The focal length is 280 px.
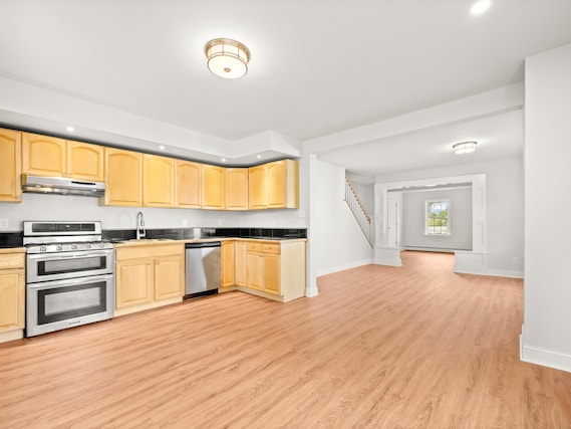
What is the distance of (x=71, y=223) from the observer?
378 cm

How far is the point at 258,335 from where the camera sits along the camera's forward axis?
10.3 feet

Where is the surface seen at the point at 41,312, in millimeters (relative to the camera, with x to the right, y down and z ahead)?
(-2772, 1118, 3086)

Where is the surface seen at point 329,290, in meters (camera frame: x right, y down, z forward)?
(0.82, 1.43, 5.16)

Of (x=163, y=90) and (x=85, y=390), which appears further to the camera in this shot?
(x=163, y=90)

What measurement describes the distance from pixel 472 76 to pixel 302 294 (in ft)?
12.3

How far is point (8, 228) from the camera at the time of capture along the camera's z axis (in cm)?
336

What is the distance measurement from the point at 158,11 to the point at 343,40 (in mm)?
1432

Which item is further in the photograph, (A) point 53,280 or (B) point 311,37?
(A) point 53,280

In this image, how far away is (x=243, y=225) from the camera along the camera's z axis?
5973 mm

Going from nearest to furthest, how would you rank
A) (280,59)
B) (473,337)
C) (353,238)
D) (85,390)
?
(85,390)
(280,59)
(473,337)
(353,238)

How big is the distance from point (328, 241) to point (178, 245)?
12.3 ft

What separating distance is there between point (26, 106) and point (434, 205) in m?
12.3

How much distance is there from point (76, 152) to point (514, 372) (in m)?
5.33

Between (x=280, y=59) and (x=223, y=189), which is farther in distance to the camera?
(x=223, y=189)

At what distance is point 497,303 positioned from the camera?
4.31 metres

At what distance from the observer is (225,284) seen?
496cm

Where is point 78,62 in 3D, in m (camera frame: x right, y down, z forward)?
(-1.93, -1.41, 2.54)

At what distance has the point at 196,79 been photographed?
287cm

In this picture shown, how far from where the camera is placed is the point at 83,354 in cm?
266

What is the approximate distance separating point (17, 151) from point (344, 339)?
14.2 ft

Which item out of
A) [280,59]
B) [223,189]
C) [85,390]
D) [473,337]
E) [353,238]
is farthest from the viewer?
[353,238]

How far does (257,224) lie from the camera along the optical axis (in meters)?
5.77
